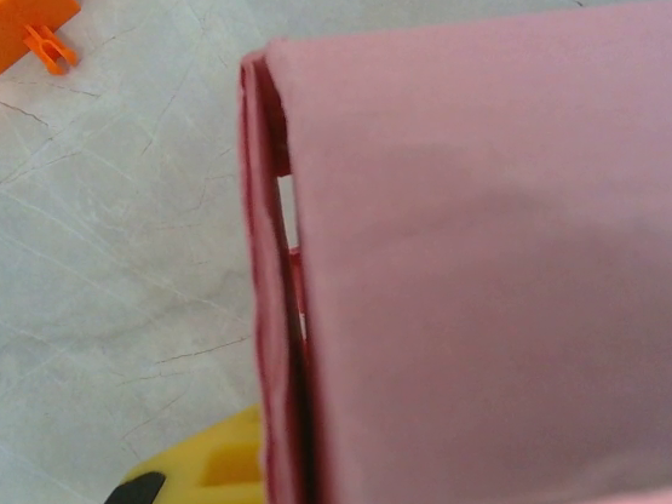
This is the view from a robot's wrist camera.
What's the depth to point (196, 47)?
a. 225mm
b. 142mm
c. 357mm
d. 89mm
b. 142mm

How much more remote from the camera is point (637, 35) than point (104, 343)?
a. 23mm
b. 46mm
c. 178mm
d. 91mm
a. 23mm

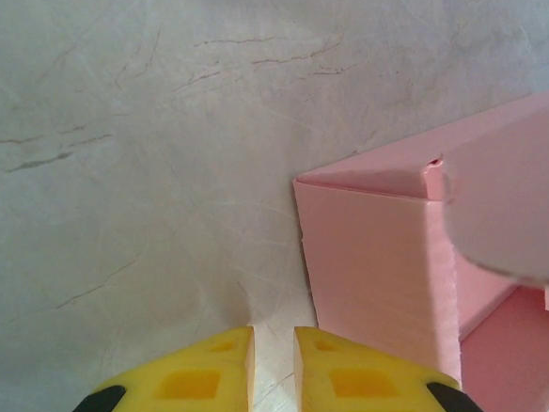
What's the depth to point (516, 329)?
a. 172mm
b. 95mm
a. 172mm

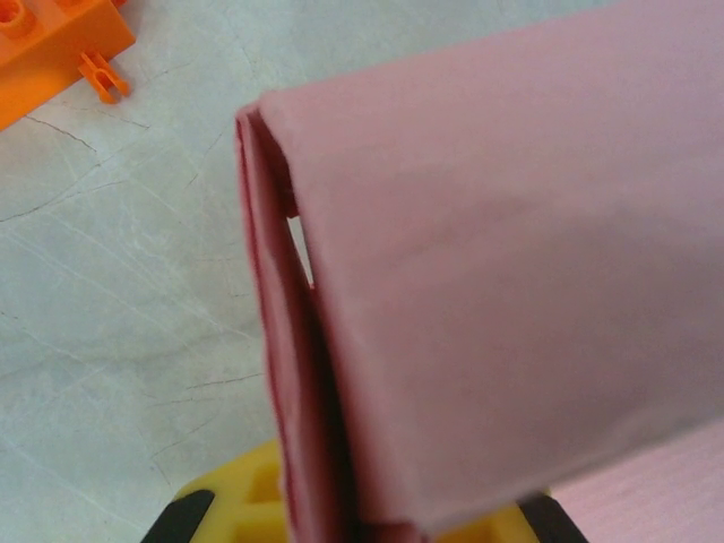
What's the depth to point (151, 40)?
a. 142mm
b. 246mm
a. 142mm

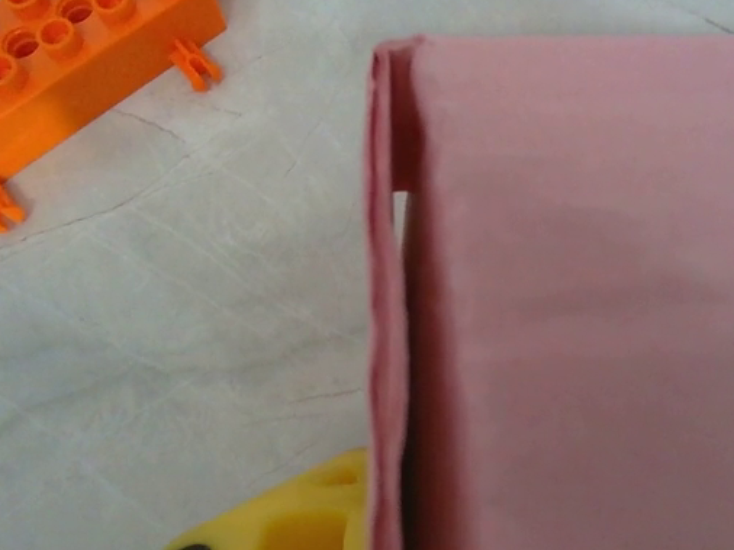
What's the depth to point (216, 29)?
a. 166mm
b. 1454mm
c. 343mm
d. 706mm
a. 166mm

